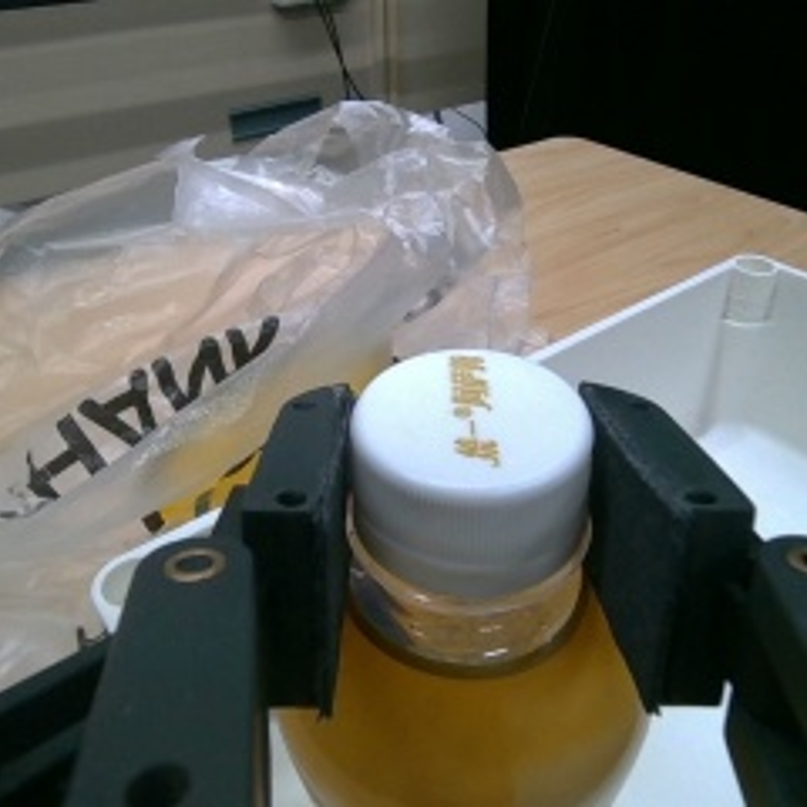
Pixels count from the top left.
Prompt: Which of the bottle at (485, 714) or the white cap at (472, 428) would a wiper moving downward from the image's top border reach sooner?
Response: the white cap

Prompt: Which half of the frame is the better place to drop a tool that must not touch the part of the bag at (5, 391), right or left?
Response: right

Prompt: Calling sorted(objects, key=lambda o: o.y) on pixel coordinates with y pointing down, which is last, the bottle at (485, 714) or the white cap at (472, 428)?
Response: the bottle

